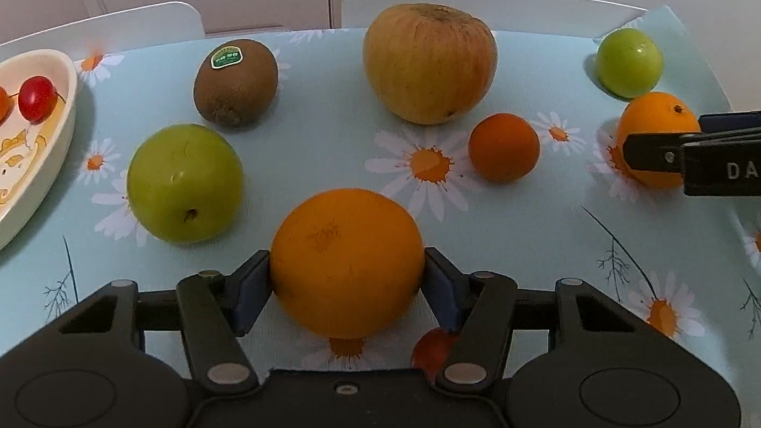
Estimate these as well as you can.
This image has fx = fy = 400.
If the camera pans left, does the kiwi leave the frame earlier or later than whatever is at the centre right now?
later
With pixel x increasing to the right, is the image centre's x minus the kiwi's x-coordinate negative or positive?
positive
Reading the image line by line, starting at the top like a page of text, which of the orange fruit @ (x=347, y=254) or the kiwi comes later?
the orange fruit
